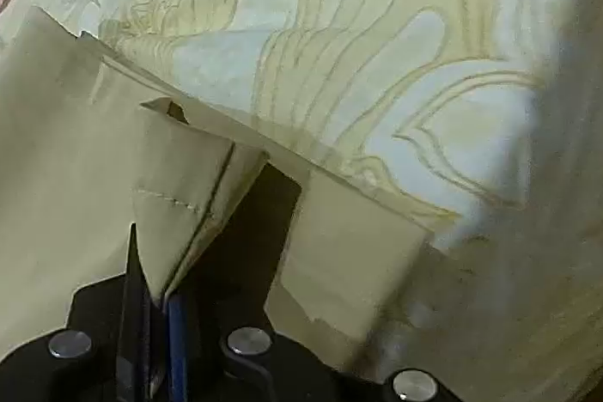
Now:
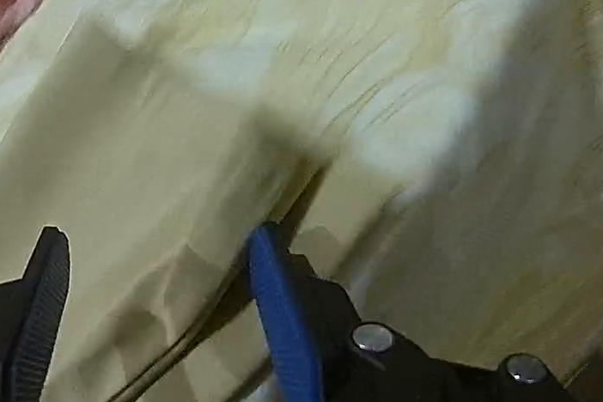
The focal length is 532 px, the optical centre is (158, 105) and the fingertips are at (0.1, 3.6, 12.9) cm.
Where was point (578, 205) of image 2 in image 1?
out of view
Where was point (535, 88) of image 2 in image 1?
[587, 77]
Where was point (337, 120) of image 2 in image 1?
[353, 128]
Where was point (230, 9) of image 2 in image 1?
out of view
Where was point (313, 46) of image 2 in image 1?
[316, 32]
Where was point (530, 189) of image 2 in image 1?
[573, 196]
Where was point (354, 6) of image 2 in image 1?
out of view
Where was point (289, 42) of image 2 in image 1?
[285, 27]
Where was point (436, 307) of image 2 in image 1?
[478, 354]
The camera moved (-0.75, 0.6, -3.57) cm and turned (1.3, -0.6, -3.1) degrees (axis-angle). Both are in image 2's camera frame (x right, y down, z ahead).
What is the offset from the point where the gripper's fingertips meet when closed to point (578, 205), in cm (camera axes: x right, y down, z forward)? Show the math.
Same point in image 1: out of view, so can't triangulate
Estimated depth ≈ 17.4 cm
Right of the camera ≈ 18.3 cm
Down from the camera ≈ 4.4 cm
From the fingertips = (right, down, depth) - fingertips = (18.3, 4.4, 17.4) - (0.1, 3.6, 12.9) = (18.2, 0.8, 4.5) cm
Between the fingers? no
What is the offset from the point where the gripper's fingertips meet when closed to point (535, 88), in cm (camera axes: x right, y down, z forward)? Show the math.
Same point in image 1: (587, 77)
Lens distortion: too large to triangulate
Estimated depth ≈ 13.6 cm
Right of the camera ≈ 11.9 cm
Down from the camera ≈ -0.5 cm
From the fingertips = (right, down, depth) - fingertips = (11.9, -0.5, 13.6) - (0.1, 3.6, 12.9) = (11.8, -4.1, 0.7) cm
Between the fingers? no
